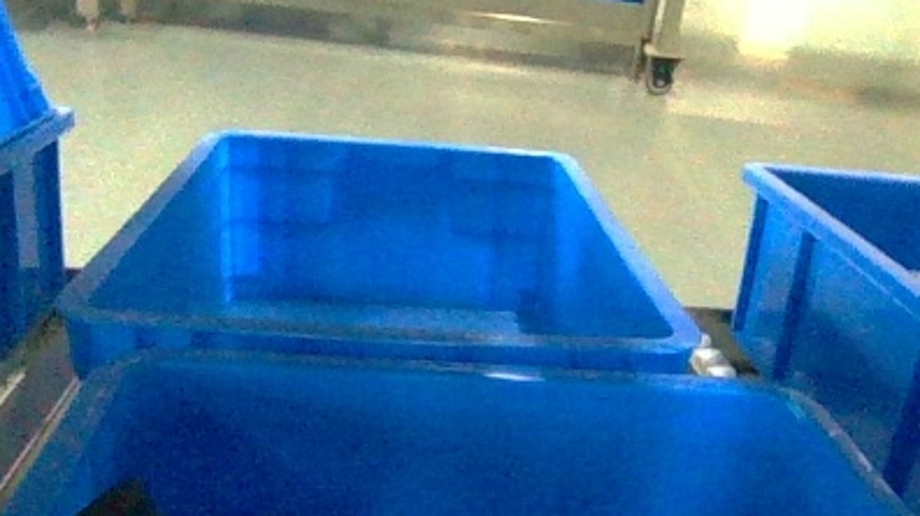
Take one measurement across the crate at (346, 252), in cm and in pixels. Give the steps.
Real span ~ 32.9 cm
Edge pixels: (98, 253), (639, 251)
Span in the image = sqrt((639 - 98)**2 + (253 - 251)**2) = 541 px
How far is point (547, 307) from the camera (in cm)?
83.2
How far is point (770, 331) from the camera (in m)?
0.836
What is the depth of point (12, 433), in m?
0.640
